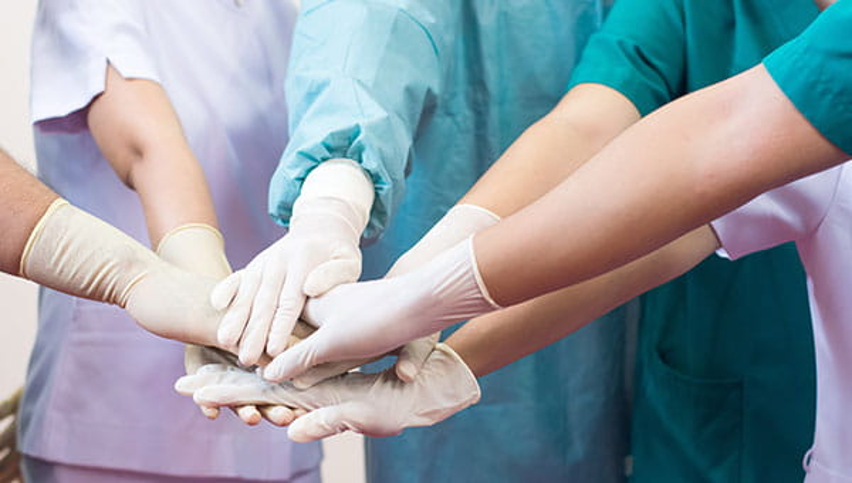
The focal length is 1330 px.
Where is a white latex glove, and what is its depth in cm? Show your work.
Location: (348, 398)
Opposite edges: (181, 392), (479, 395)
Span in pixels = √((479 - 181)² + (395 - 392)²) = 298 px
Actual span ≈ 23.0 cm
Depth = focal length × actual span / span in pixels = 1330 × 23.0 / 298 = 102.7 cm
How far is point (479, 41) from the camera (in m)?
1.258
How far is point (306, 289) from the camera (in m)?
1.015
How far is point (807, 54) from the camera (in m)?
0.870
